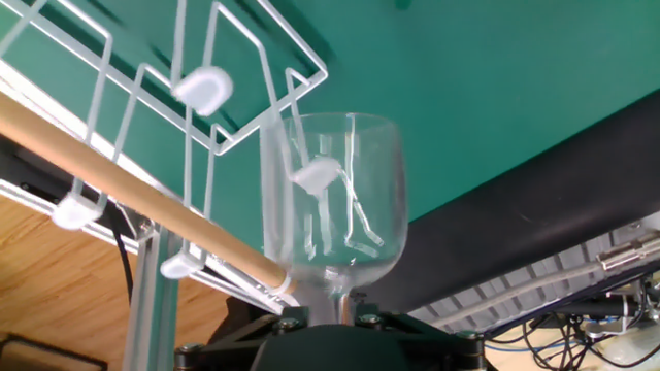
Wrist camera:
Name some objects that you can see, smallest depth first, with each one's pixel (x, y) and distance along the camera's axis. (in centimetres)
1. wooden rod: [19, 124], 18.4 cm
2. white wire rack: [220, 141], 43.8 cm

